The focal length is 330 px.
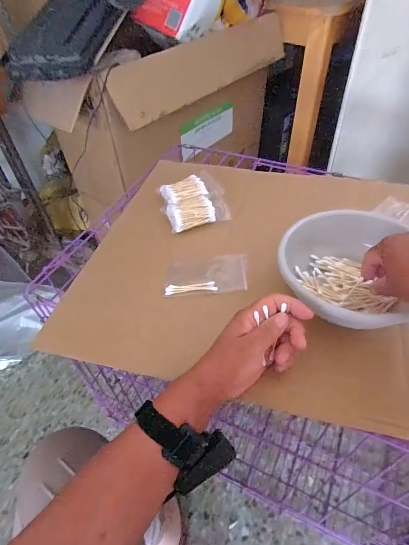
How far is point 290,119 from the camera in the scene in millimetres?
1389

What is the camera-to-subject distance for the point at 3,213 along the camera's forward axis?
105.5cm

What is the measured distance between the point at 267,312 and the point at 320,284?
131 millimetres

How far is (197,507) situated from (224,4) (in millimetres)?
1311

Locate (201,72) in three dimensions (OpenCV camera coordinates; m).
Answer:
(-0.008, -0.598, 1.010)

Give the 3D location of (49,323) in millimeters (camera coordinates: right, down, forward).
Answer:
(-218, 71, 471)

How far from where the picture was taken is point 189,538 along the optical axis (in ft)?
2.467

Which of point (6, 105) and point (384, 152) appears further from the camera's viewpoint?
point (384, 152)

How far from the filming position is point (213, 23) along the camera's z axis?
3.138ft

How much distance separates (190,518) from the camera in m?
0.777

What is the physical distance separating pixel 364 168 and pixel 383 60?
0.329 m

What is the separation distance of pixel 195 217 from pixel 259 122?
97.6 centimetres

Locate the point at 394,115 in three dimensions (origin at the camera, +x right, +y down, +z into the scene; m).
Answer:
(0.594, -0.491, 1.052)

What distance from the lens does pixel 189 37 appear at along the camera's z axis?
36.85 inches

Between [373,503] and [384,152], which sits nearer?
[373,503]

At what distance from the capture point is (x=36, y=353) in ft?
3.500

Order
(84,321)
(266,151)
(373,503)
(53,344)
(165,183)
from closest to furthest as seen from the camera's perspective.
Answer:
(53,344) → (84,321) → (165,183) → (373,503) → (266,151)

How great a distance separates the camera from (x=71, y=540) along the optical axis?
11.22 inches

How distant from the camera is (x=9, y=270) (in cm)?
136.2

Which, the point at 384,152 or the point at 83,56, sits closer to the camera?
the point at 83,56

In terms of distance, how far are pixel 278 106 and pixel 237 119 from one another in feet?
0.760

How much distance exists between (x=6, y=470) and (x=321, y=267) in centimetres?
92.9

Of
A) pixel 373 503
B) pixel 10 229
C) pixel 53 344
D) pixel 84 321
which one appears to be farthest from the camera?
pixel 10 229
